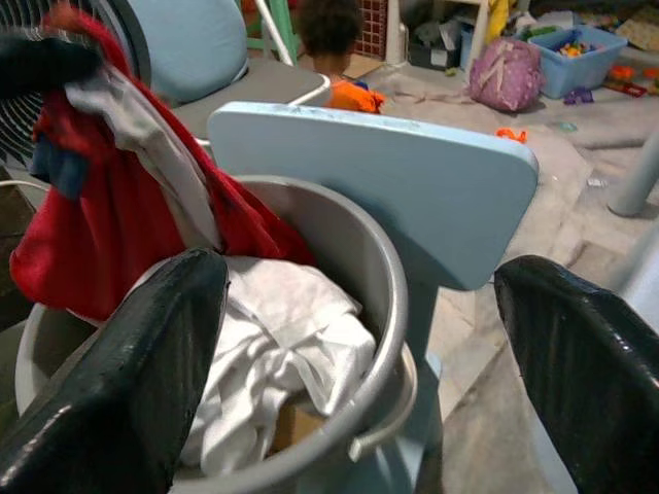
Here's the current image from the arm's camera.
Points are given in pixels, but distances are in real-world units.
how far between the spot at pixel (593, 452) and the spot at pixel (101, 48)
319 mm.
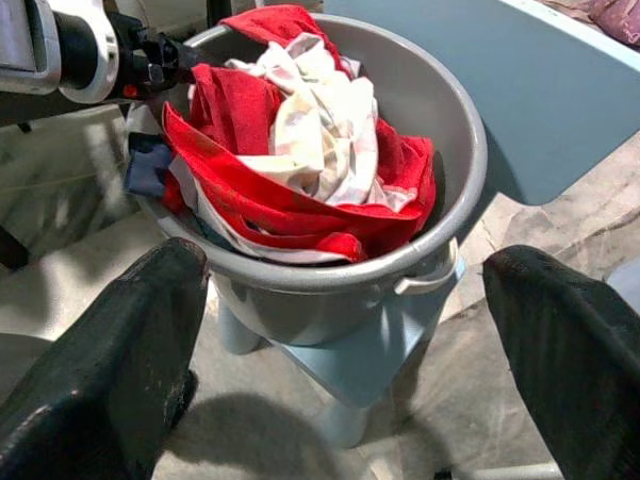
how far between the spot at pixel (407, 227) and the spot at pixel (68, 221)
883 mm.
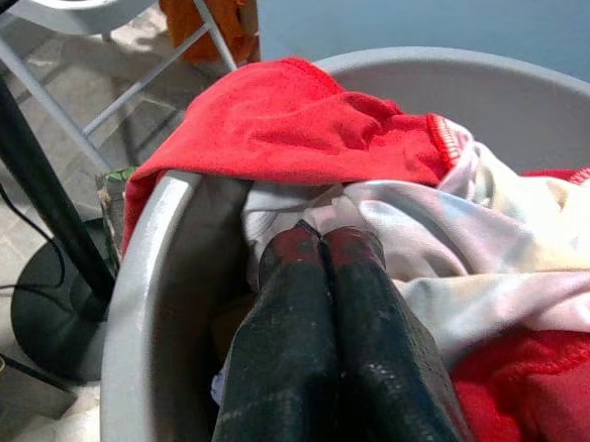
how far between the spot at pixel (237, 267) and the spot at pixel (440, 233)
95 mm.
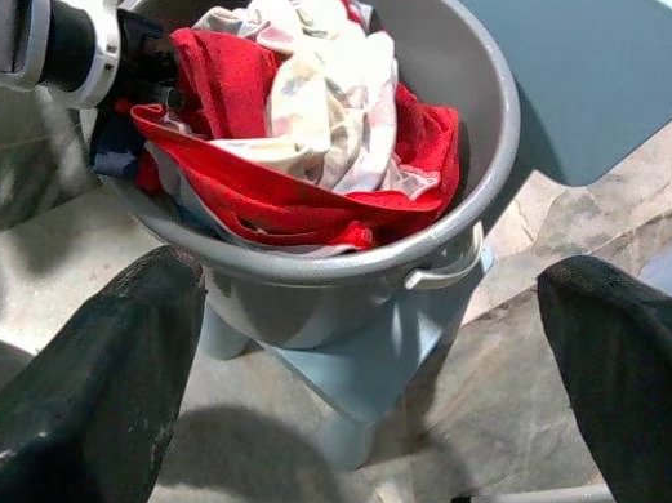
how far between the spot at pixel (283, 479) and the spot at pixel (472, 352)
380 mm.
